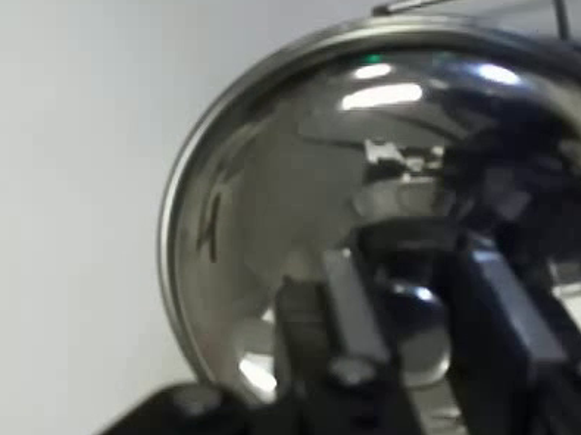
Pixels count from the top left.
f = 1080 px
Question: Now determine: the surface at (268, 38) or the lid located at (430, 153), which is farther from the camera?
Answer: The surface at (268, 38).

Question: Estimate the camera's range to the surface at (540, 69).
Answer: 18.3cm.

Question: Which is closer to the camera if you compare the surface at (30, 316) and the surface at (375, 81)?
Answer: The surface at (375, 81).

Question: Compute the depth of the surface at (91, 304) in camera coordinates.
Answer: 28.6cm.

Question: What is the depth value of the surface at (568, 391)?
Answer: 12.9cm.

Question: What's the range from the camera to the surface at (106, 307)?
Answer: 28.5cm.

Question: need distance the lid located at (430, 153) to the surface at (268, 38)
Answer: 7.2cm.

